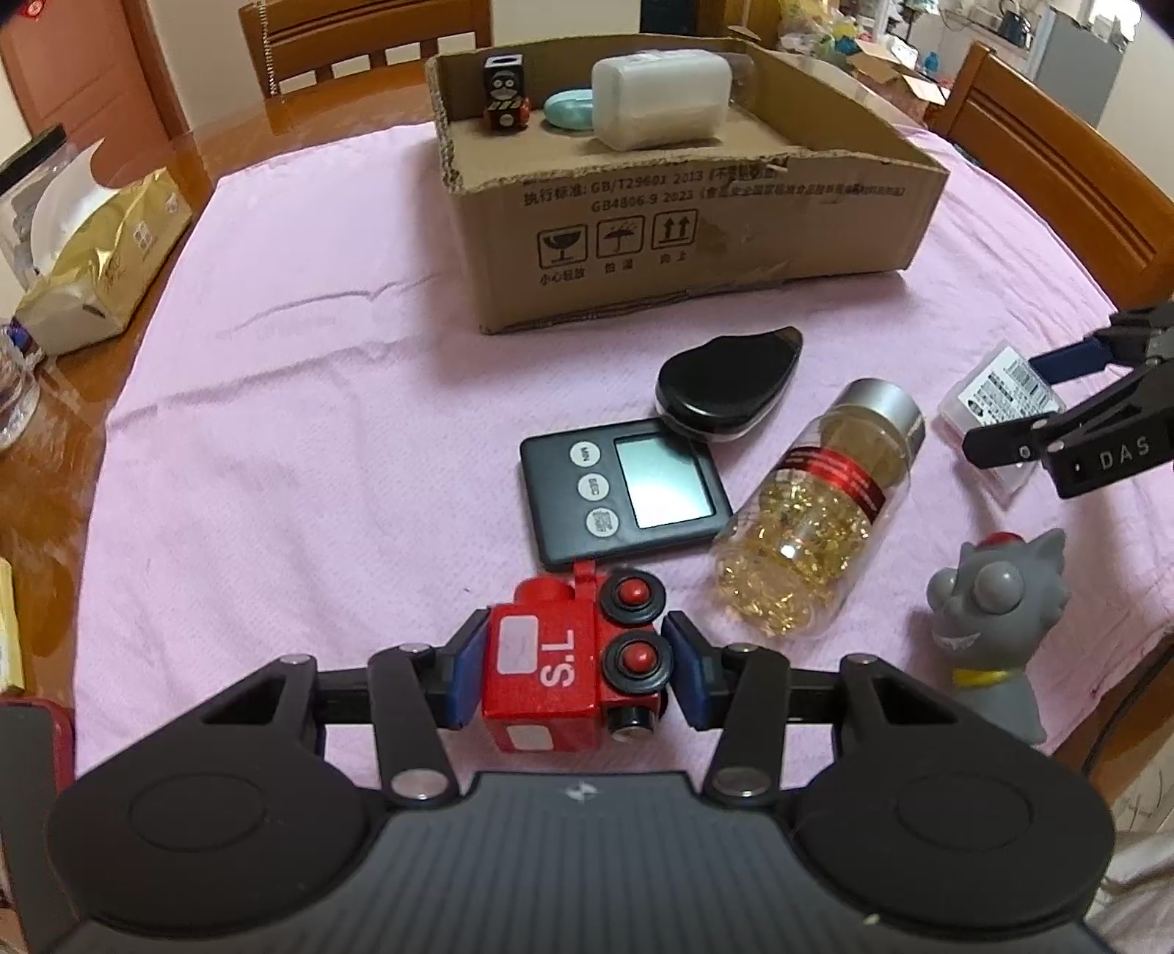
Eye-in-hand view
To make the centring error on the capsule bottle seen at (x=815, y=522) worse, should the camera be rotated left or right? left
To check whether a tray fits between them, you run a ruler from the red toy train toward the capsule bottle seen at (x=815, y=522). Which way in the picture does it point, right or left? right
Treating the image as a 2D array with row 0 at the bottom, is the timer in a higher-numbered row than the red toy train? yes
